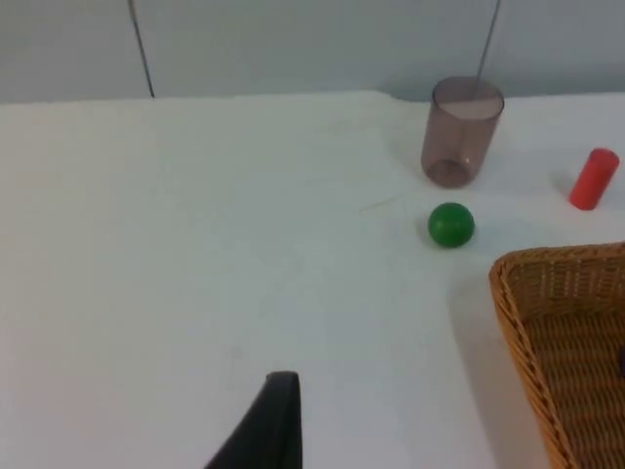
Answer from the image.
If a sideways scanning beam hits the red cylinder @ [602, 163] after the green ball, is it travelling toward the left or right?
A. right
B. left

A

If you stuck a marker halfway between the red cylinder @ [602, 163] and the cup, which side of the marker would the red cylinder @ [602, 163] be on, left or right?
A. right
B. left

A

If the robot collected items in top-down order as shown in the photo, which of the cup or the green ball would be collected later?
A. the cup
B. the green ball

B

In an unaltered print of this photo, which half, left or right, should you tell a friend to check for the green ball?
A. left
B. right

B

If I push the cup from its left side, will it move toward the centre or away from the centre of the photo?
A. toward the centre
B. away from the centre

B

